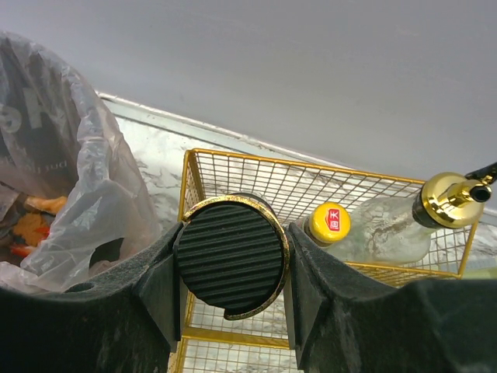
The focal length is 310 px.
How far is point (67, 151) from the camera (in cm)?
35.6
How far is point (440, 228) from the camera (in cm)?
19.5
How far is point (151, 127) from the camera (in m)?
0.524
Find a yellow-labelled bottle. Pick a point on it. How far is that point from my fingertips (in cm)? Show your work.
Where the fingertips would meet: pixel (238, 228), depth: about 14.9 cm
Yellow-labelled bottle: pixel (327, 225), depth: about 24.9 cm
Forward = object depth - fingertip depth = 24.9 - 14.9 = 10.0 cm
Right of the fingertips: about 6.8 cm
Down from the fingertips: about 1.1 cm
Total distance = sqrt(forward^2 + right^2 + down^2) = sqrt(10.0^2 + 6.8^2 + 1.1^2) = 12.1 cm
